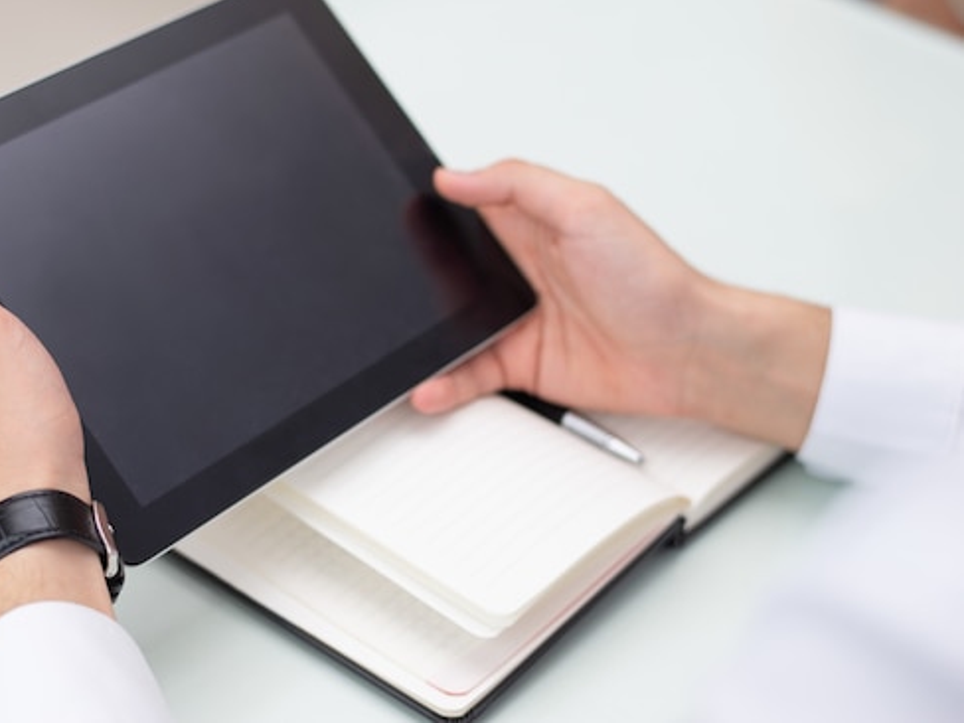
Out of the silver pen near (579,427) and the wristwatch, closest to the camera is the wristwatch.
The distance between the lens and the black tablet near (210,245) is 93.7 cm.
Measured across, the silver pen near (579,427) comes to 0.9 cm.
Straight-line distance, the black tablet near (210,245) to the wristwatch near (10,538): 16.9 cm.
